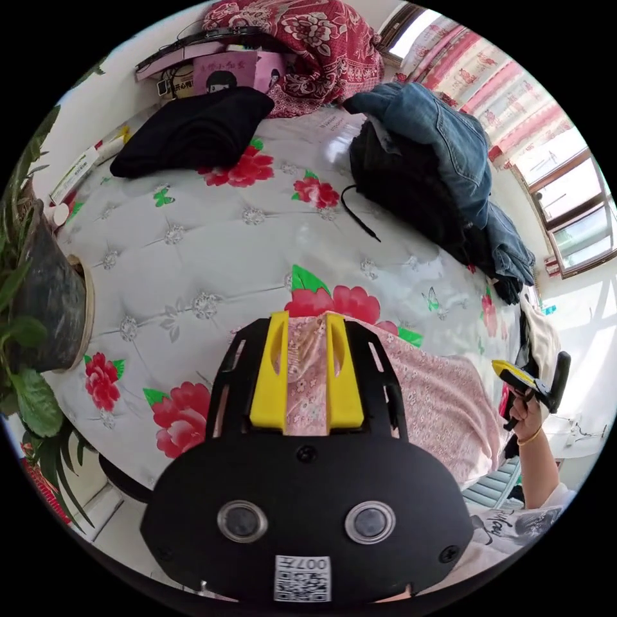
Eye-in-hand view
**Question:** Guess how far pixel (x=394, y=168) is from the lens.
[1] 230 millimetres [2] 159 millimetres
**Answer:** 1

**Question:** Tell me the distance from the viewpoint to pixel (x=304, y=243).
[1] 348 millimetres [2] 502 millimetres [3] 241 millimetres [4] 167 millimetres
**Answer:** 3

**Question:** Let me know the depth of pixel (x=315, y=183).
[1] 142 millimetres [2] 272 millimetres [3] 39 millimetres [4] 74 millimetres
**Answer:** 2

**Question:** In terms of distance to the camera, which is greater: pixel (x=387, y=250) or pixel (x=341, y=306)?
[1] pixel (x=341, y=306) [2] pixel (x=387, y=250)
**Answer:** 2

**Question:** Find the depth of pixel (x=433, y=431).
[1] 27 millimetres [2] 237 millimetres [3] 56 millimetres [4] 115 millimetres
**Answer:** 2

